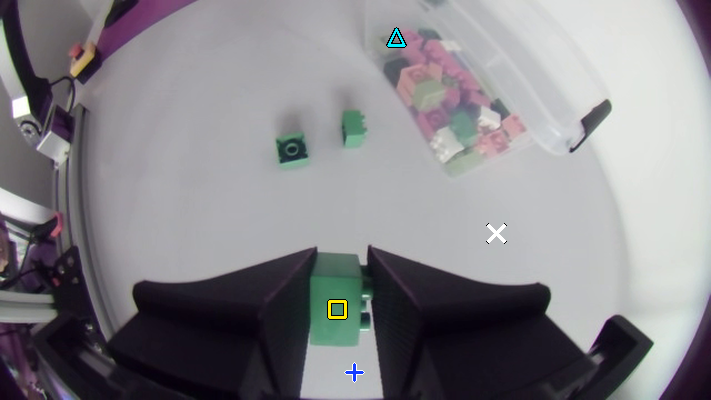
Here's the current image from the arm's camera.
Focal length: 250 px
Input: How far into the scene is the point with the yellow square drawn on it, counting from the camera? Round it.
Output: The camera is 9 cm from the point with the yellow square drawn on it.
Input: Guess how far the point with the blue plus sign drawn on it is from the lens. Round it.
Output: It's 22 cm away.
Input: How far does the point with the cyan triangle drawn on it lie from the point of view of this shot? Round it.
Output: Somewhere near 24 cm.
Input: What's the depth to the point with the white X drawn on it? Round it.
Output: 27 cm or so.
